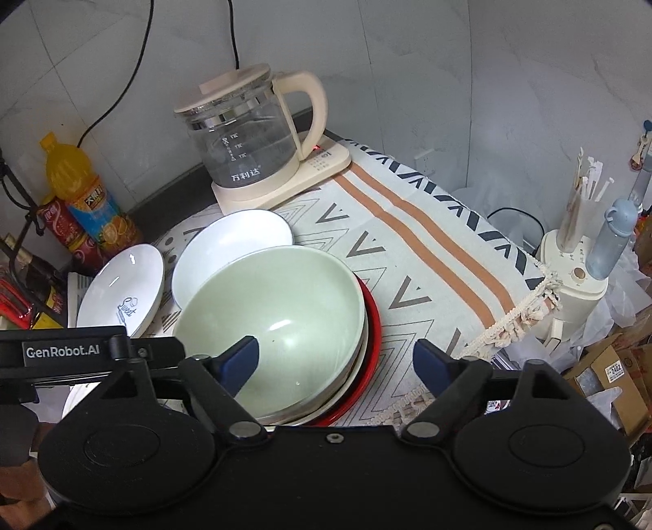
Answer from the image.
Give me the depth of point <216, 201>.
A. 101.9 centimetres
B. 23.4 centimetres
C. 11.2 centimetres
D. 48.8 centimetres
D.
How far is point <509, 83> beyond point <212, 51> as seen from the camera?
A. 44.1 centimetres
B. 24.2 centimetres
B.
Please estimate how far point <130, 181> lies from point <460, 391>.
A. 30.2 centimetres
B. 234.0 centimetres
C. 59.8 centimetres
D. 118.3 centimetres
C.
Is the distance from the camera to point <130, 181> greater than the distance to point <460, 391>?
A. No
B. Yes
B.
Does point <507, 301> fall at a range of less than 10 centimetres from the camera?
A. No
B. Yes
A.
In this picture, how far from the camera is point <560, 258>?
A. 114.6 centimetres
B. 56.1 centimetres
B.
